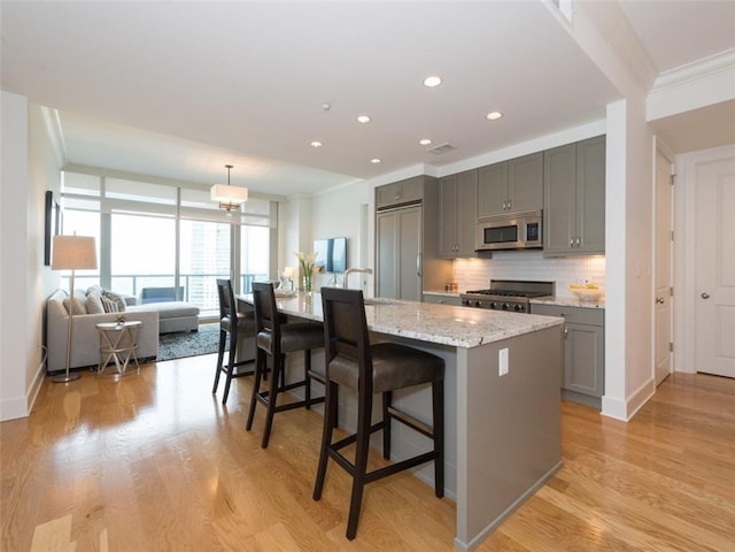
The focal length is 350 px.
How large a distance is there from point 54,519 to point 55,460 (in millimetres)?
668

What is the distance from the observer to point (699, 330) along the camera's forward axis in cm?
396

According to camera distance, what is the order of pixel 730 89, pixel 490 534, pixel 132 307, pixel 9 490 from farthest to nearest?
pixel 132 307, pixel 730 89, pixel 9 490, pixel 490 534

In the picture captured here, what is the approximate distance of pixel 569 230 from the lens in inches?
133

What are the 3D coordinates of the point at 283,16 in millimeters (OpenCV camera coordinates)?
(-447, -1371, 1869)

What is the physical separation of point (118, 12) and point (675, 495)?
3844 millimetres

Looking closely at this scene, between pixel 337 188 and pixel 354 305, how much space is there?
604 cm

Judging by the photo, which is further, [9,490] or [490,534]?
[9,490]

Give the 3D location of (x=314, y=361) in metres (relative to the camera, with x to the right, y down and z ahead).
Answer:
(-0.43, 0.69, 2.85)

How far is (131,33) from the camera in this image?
78.5 inches

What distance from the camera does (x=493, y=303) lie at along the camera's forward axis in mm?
3686

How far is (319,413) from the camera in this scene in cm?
286

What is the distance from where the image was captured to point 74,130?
178 inches

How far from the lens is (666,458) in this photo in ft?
7.25

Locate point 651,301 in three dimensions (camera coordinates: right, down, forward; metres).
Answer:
(2.67, 0.24, 3.32)

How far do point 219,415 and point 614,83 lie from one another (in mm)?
3898

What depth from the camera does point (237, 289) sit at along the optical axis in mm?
7895

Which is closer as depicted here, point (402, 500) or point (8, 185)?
point (402, 500)

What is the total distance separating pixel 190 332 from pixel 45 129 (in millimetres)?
3482

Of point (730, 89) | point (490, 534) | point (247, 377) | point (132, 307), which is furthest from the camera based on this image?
point (132, 307)

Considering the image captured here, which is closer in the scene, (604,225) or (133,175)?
(604,225)

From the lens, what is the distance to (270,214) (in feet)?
27.3

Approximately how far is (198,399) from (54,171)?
13.4ft
